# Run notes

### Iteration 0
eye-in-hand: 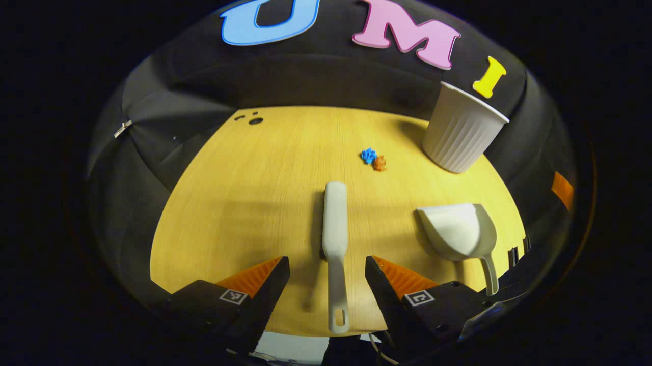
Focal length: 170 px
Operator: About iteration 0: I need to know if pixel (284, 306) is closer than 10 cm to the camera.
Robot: No.

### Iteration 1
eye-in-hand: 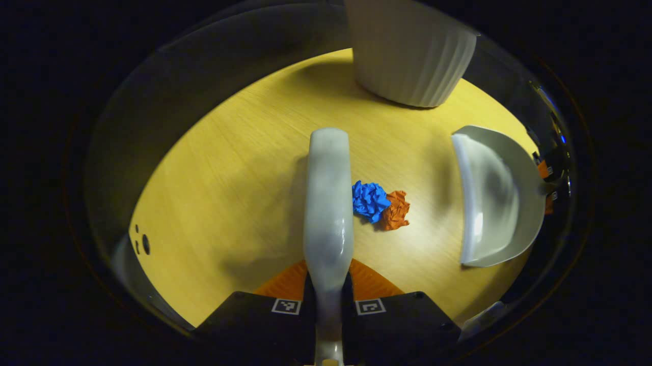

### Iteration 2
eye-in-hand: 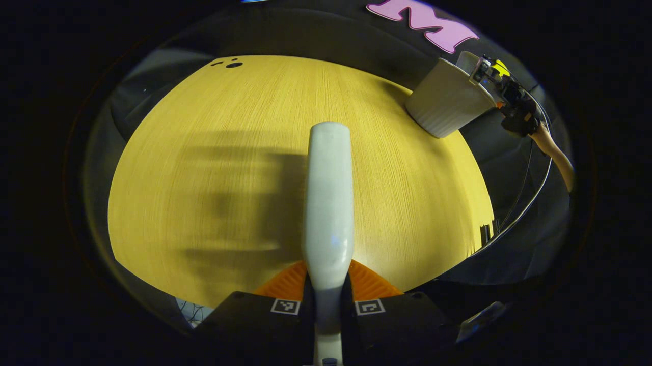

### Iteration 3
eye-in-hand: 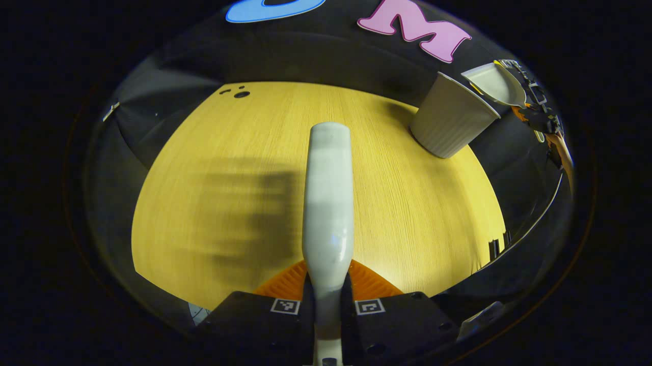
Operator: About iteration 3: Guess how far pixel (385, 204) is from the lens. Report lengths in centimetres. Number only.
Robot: 28.7
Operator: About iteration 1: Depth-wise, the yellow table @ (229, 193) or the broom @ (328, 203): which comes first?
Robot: broom
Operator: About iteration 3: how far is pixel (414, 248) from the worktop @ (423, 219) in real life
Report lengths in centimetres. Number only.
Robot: 7.5
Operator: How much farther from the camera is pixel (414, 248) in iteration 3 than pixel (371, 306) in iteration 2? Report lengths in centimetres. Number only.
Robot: 19.0
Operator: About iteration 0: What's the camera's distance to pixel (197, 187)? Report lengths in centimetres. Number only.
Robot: 30.3
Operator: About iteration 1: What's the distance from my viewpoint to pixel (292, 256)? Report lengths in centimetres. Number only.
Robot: 15.4
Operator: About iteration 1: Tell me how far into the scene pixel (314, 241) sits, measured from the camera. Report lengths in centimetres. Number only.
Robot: 10.0
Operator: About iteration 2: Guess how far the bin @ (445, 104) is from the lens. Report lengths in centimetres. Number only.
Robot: 27.9
